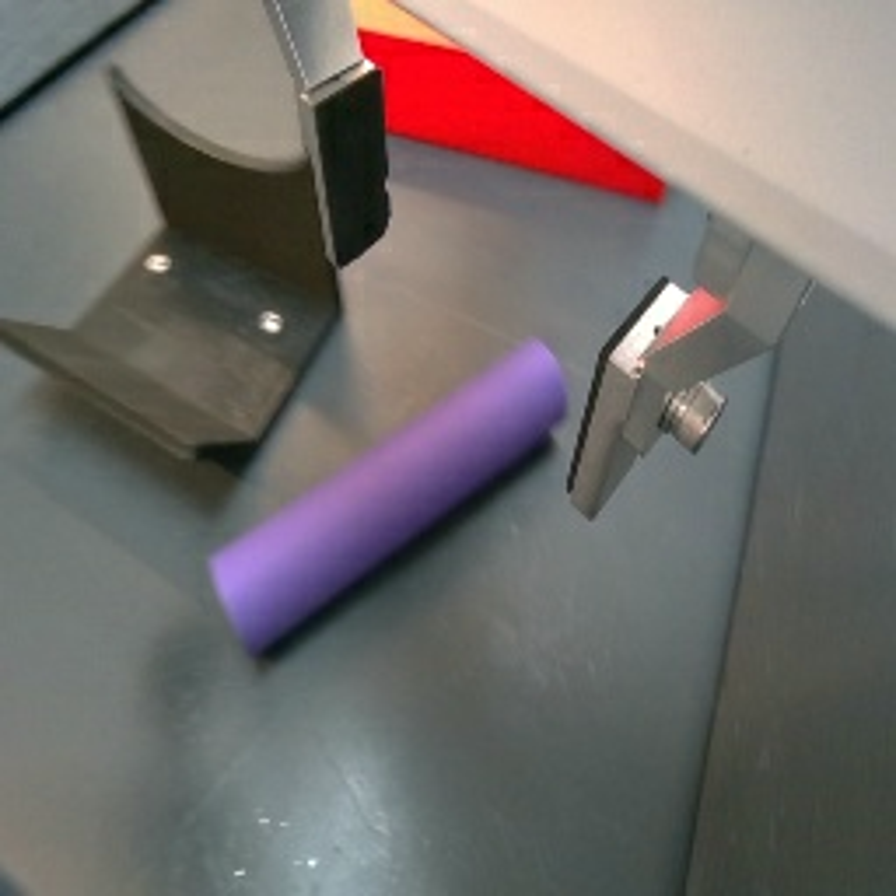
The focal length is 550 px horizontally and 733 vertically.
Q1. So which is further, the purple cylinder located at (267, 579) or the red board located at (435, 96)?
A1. The red board.

